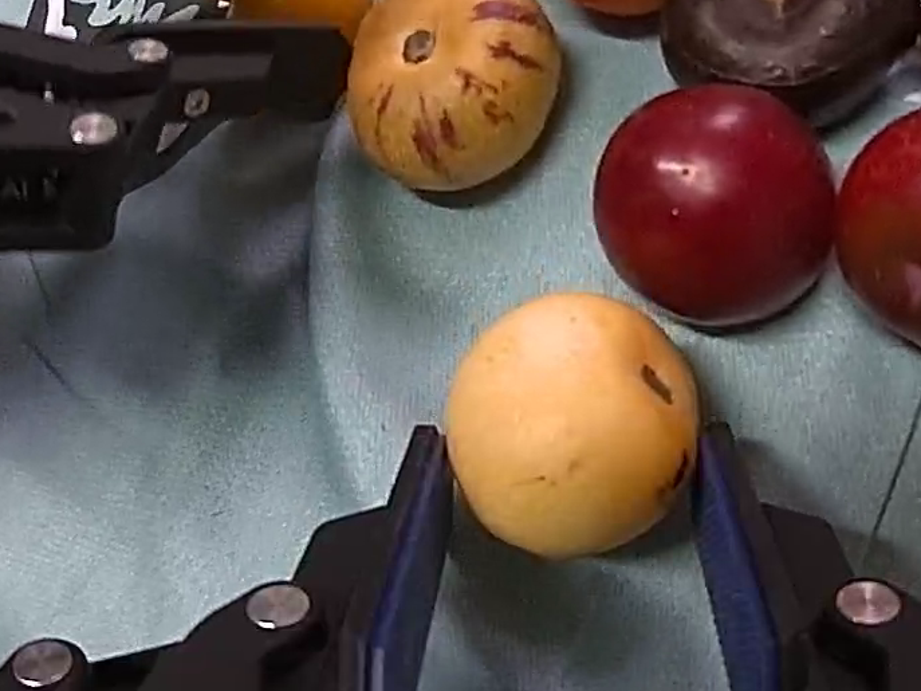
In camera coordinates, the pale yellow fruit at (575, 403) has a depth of 107 mm.
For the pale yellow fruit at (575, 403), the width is 36 mm.
